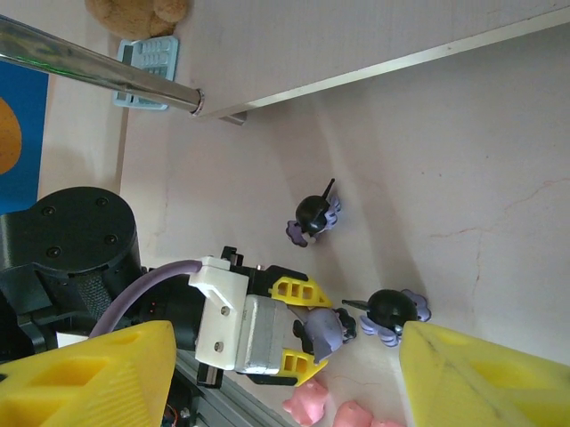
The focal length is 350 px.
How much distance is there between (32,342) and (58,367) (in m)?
0.190

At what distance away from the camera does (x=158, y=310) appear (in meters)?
0.243

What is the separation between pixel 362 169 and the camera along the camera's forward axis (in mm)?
317

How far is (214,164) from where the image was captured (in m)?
0.478

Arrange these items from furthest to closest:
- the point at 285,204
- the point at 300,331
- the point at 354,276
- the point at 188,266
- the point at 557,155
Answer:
the point at 285,204 > the point at 354,276 > the point at 300,331 > the point at 557,155 > the point at 188,266

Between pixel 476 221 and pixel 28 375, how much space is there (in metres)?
0.263

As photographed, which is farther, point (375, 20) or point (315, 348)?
point (315, 348)

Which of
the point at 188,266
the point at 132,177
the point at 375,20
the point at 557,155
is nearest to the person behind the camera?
the point at 188,266

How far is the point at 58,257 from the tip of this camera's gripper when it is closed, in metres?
0.143

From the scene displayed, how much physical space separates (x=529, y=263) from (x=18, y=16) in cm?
81.6

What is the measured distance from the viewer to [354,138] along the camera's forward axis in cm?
32.4

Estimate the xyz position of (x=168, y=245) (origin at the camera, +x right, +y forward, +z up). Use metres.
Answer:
(-0.182, 0.554, -0.052)

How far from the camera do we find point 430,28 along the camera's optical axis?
0.215 m

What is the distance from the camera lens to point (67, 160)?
0.683m

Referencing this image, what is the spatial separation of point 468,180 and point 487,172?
1.3 centimetres

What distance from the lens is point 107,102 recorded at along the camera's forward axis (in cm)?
72.2

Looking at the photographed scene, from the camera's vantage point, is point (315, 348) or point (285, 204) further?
point (285, 204)

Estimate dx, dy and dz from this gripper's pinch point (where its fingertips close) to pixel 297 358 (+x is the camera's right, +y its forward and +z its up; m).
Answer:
(0.009, 0.177, -0.080)

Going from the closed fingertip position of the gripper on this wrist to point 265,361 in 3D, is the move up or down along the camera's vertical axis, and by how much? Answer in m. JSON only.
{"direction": "down", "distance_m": 0.054}

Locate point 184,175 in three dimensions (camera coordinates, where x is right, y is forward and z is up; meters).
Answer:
(-0.150, 0.531, 0.057)

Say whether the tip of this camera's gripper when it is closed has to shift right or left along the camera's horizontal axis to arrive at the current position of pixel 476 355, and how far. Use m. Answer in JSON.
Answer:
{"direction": "right", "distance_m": 0.039}

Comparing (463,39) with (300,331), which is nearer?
(463,39)

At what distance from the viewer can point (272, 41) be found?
315 mm

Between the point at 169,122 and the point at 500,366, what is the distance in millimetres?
582

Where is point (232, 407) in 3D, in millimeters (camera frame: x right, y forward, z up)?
(-62, 422, -236)

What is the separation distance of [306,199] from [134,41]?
1.634 ft

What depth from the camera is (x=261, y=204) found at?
408 mm
